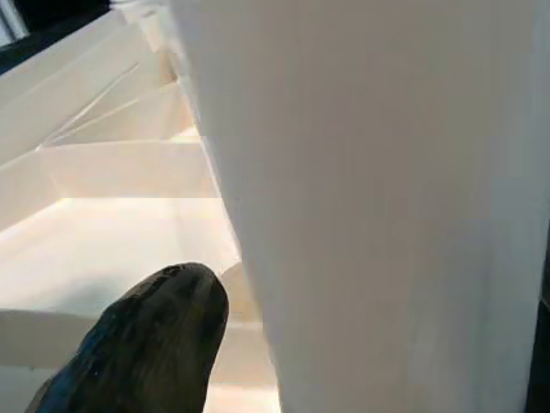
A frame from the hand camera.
Would you say pixel (505, 409) sits under 11 cm away from the camera? Return a boolean. -> true
Of pixel (77, 396) and pixel (201, 394), which lies nearer to the camera? -> pixel (77, 396)
What distance separates pixel (124, 299) from the camera in cm? -> about 8.1 cm
Pixel (262, 273) — depth in cm? -> about 6.4 cm
Check whether the distance from the camera to pixel (181, 348) is below 5 cm. Return a boolean. -> false
